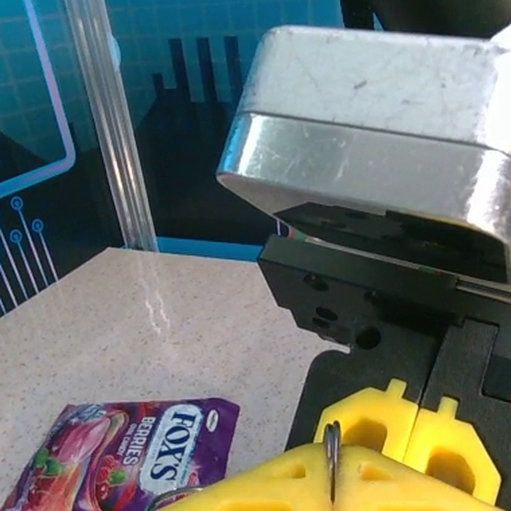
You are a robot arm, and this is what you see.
Input: Tell me if the candy packet at <127, 453> is further right than the fingers. Reply YES or NO.
Output: NO
Input: From the tips of the fingers, how far forward along the approach axis is the candy packet at <127, 453> in mm? Roughly is fine.
Output: 233 millimeters
